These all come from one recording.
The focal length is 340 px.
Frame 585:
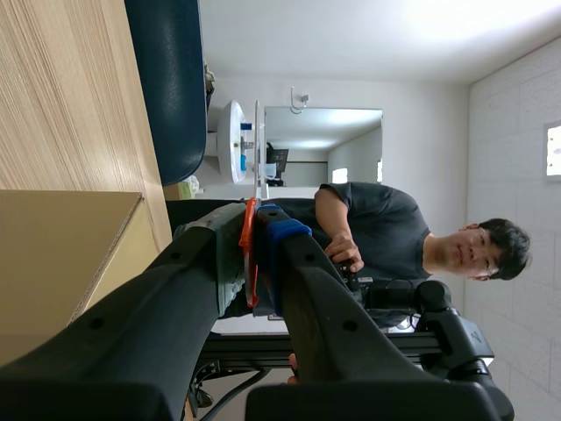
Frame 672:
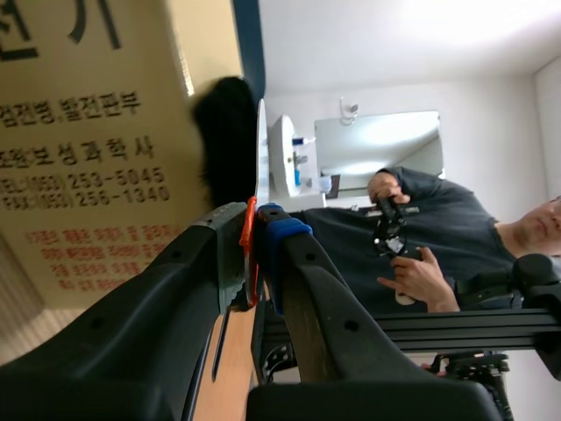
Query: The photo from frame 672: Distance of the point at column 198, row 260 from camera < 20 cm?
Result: Yes
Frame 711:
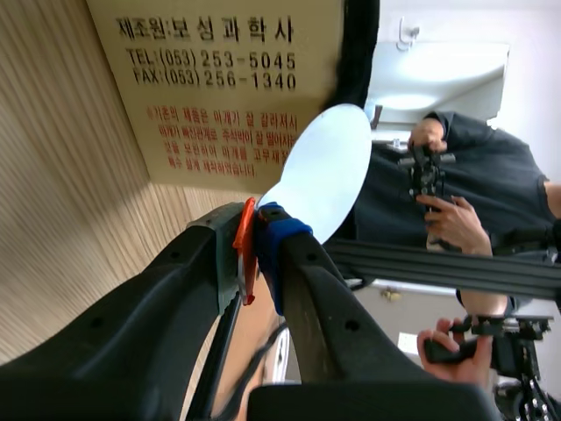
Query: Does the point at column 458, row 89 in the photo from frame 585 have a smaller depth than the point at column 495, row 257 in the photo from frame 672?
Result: No
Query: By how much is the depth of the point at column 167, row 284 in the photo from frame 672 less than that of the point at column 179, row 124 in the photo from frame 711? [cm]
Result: 9
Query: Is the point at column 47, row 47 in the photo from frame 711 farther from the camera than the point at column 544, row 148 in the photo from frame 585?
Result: No
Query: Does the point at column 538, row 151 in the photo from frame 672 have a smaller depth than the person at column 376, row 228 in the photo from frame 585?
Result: No
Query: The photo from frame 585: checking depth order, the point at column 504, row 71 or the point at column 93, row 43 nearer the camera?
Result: point at column 93, row 43
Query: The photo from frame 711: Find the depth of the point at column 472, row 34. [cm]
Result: 246
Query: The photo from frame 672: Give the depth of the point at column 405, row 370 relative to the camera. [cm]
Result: 5
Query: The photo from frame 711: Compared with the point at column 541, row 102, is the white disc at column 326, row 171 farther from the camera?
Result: No
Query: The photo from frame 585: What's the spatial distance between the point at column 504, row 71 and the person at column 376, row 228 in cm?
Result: 215
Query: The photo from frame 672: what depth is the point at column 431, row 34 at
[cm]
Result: 210
